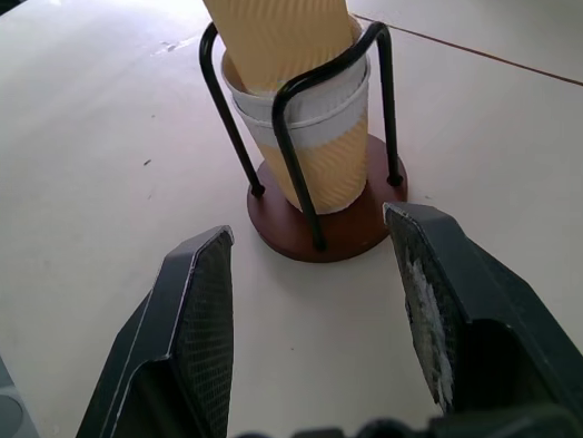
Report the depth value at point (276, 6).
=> 15.9 centimetres
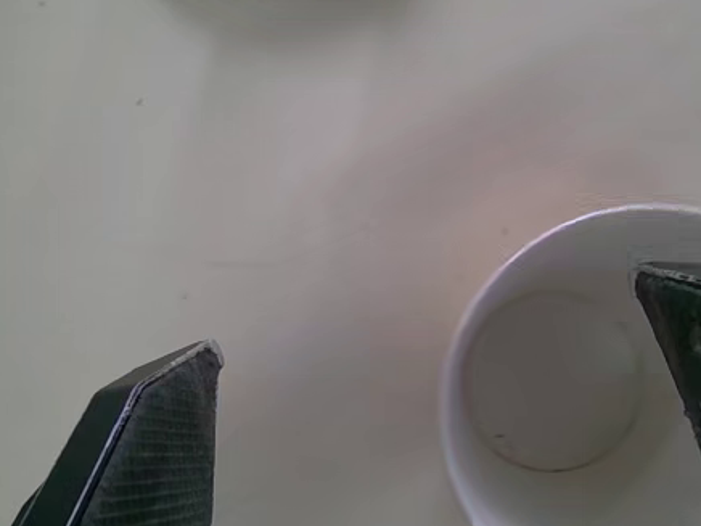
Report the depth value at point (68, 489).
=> 6.3 centimetres
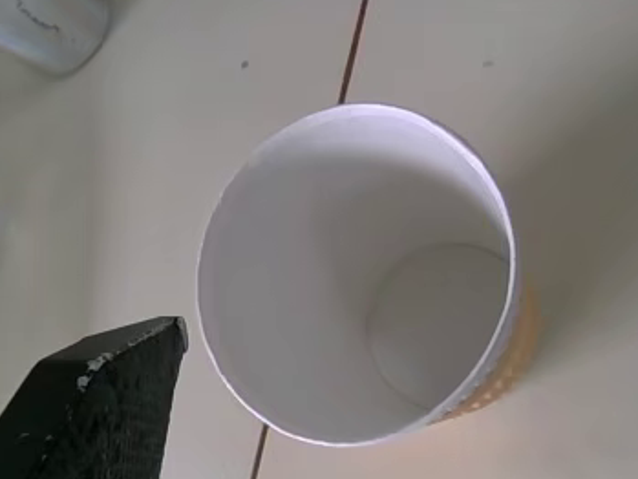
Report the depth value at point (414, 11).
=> 24.1 centimetres
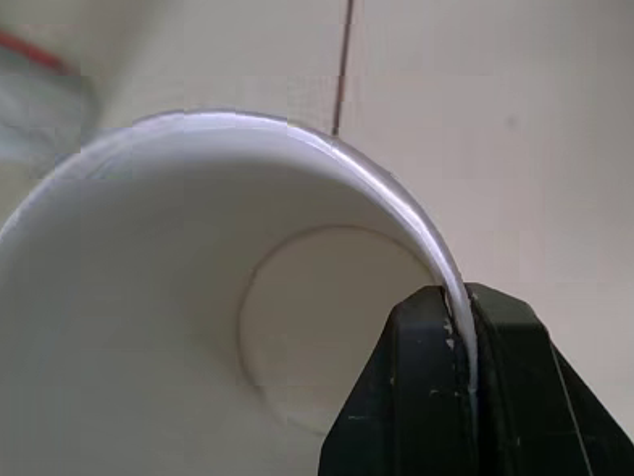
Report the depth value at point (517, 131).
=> 19.6 centimetres
